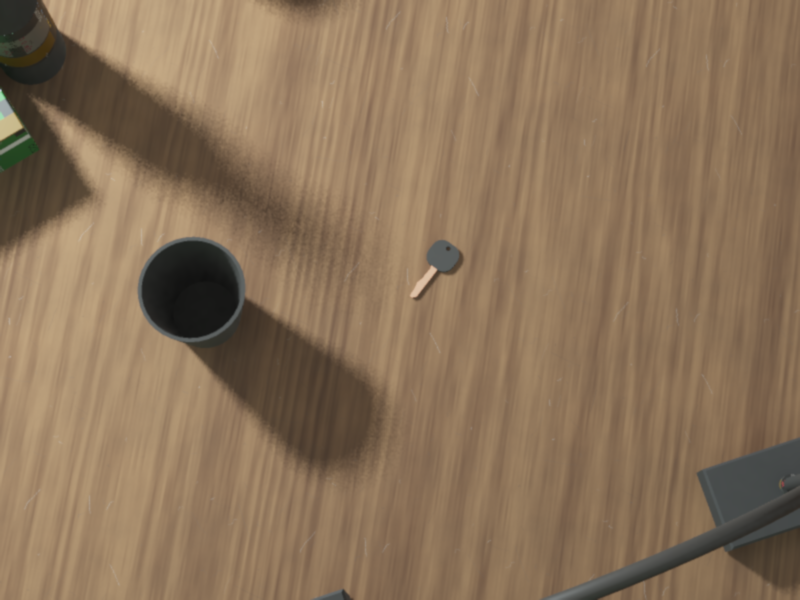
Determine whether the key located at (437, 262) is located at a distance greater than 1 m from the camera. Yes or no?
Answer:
Yes.
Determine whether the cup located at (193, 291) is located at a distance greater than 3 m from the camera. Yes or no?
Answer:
No.
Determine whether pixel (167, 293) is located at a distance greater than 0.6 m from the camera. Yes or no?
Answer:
Yes.
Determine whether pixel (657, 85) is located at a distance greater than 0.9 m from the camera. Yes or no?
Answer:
Yes.
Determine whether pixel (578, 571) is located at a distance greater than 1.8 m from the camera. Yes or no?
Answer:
No.
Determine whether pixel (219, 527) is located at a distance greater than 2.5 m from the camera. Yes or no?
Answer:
No.
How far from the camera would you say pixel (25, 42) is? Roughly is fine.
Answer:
1.3 m.
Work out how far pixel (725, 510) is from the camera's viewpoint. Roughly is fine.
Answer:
1.3 m.
